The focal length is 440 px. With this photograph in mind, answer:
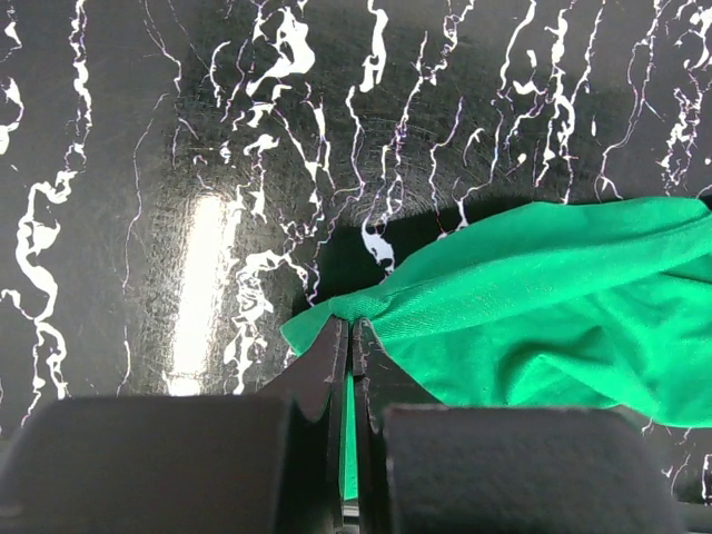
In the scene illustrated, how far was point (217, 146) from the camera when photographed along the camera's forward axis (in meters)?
0.278

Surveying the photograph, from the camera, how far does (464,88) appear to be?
29.6 cm

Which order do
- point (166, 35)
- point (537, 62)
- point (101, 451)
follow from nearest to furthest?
1. point (101, 451)
2. point (166, 35)
3. point (537, 62)

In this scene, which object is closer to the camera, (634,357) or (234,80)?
(234,80)

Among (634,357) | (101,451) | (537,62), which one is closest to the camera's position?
(101,451)

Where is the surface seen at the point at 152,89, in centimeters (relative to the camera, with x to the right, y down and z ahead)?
(-12.7, -11.3, 26.7)

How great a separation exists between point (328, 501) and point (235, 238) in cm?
24.2

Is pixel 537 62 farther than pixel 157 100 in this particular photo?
Yes

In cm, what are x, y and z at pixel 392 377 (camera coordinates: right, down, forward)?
(0.7, 2.2, 9.0)

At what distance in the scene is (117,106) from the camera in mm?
266

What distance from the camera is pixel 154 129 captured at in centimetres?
27.1

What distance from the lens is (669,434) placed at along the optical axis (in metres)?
0.371

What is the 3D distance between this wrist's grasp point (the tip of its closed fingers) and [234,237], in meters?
0.167

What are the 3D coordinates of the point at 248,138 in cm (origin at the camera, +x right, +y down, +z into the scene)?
(-7.1, -8.6, 28.0)

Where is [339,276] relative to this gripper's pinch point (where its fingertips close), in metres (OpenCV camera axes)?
(-0.011, -0.016, 0.155)

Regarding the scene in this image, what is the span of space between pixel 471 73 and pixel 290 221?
159 millimetres

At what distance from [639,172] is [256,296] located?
299 millimetres

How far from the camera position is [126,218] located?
0.277m

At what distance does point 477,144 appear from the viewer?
304 mm

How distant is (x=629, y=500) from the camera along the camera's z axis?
30 millimetres

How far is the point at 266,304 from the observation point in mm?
300

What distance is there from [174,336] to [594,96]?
34.3 centimetres

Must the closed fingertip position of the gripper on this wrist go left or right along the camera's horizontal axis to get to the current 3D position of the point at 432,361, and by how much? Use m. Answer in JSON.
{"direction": "right", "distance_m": 0.055}

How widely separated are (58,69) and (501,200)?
0.297m

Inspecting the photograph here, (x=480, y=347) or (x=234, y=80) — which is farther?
(x=480, y=347)

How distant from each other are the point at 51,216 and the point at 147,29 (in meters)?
0.130

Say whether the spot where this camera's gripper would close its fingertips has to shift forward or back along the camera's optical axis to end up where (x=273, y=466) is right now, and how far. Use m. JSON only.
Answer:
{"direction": "back", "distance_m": 0.114}
